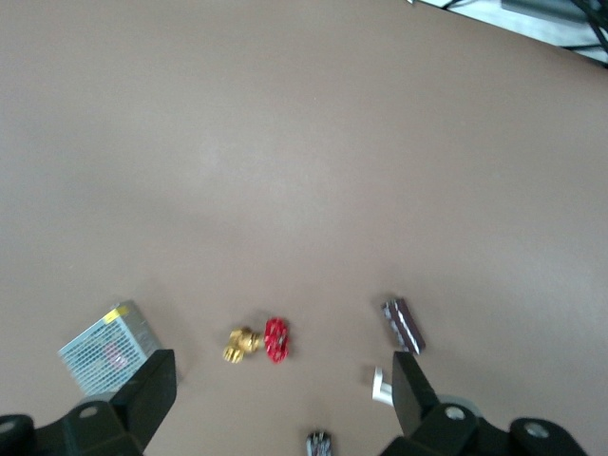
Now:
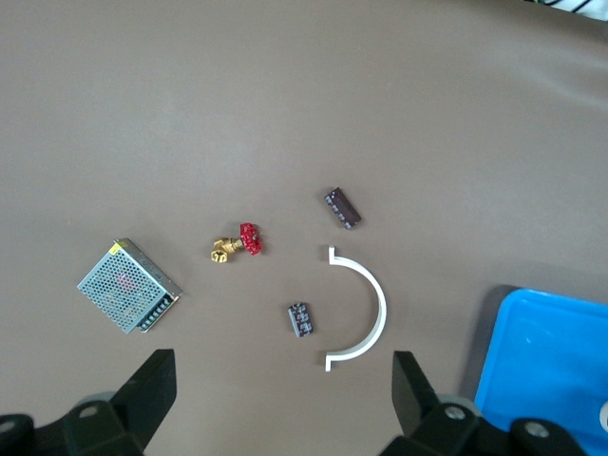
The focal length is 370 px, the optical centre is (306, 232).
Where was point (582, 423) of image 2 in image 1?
out of view
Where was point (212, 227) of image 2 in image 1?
[233, 310]
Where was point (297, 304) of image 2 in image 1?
[320, 434]
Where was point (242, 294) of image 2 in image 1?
[253, 401]
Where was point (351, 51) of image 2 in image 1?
[451, 125]
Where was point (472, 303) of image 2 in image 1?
out of view
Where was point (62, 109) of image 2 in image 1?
[91, 137]
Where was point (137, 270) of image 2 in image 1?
[132, 346]
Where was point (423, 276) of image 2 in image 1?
hidden
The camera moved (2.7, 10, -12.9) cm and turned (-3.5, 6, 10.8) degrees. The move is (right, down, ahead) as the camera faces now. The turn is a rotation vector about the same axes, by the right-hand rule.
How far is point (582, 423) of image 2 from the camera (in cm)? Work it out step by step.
Match in image 1: out of view, so can't triangulate
Estimated depth ≈ 59.5 cm
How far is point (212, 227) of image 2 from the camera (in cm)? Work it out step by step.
Match in image 1: (233, 310)
Lens distortion: small
Corrected for the turn = (233, 310) rotated by (3.5, -6, -10.8) degrees = (207, 304)
Disparity in y = 304 − 227 = 77 px
Pixels from centre = 304 − 232 = 72 px
Depth = (focal length × move down − pixels from centre × move ahead) / disparity = (370 × 10 − 72 × (-12.9)) / 77 = (3700 − (-928.8)) / 77 = 4628.8 / 77 = 60.1 cm
